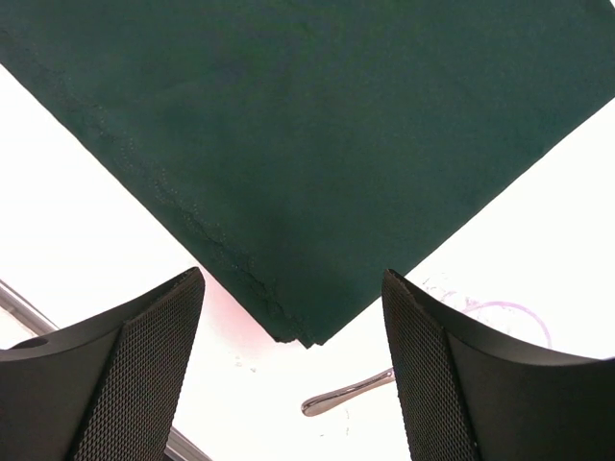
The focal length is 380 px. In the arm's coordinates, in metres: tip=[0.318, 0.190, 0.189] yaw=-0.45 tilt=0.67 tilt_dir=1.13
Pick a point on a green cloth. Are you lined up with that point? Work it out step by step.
Green cloth: pixel (310, 141)
Where the gripper would land if lowered vertically: (302, 211)
Error right in the picture ≈ 0.006 m
Error up in the picture ≈ 0.056 m
Picture right, in the arm's axes = (cos(yaw), sin(yaw)) = (cos(-0.45), sin(-0.45)) = (0.900, -0.435)
Picture up, in the arm's axes = (-sin(yaw), cos(yaw)) = (0.435, 0.900)
Move = error right × picture right + error up × picture up = 0.006 × (0.900, -0.435) + 0.056 × (0.435, 0.900) = (0.030, 0.048) m
Target = tip + move = (0.318, 0.190) + (0.030, 0.048) = (0.348, 0.238) m
Distance to move = √(0.030² + 0.048²) = 0.057 m
Lined up (within 0.02 m)? 0.057 ≥ 0.02, so no
